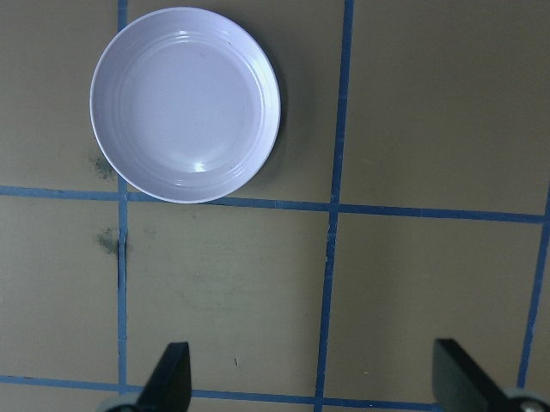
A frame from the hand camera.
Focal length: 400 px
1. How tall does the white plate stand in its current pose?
0.024 meters.
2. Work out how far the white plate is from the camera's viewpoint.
0.433 meters.
